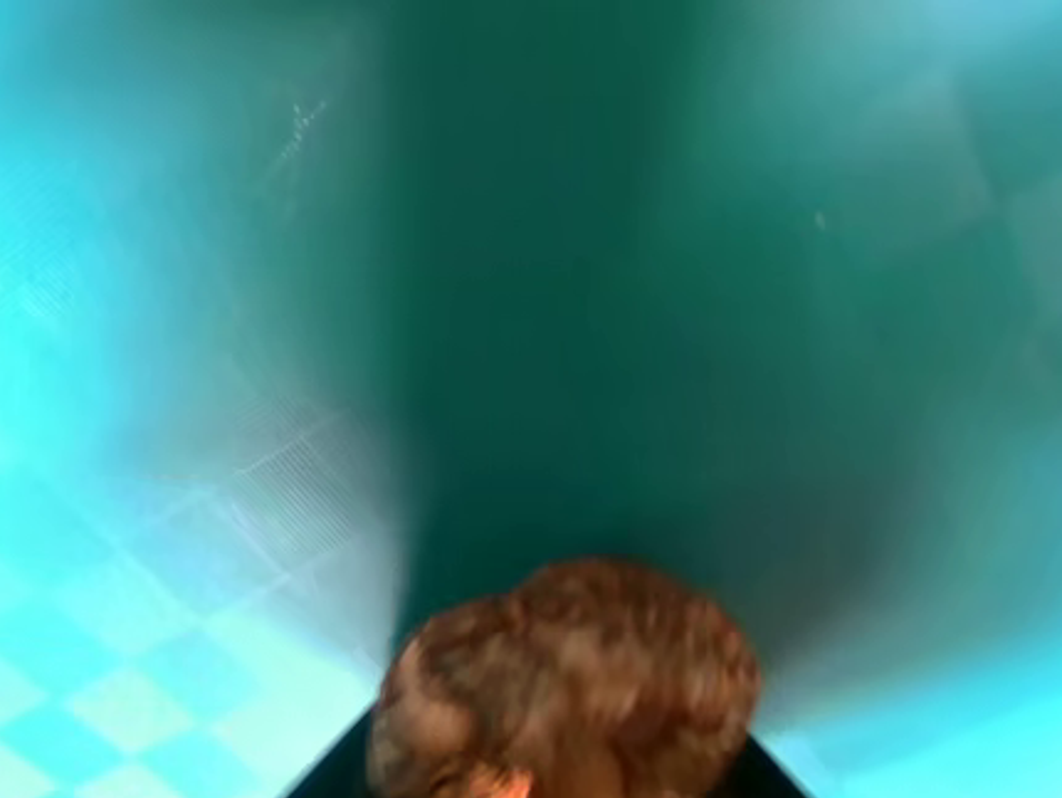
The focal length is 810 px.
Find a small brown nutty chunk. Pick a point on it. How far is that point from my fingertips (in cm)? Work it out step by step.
Where the fingertips would meet: pixel (543, 730), depth ≈ 9.5 cm
Small brown nutty chunk: pixel (561, 717), depth ≈ 7.4 cm
Ahead = object depth − fingertip depth = 7.4 − 9.5 = -2.1 cm
Right of the fingertips ≈ 0.2 cm
Down from the fingertips ≈ -0.9 cm
Total distance = √(ahead² + right² + down²) = √((-2.1)² + 0.2² + (-0.9)²) = 2.3 cm
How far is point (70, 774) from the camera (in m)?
0.106
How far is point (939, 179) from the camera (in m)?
0.065
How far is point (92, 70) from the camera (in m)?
0.062
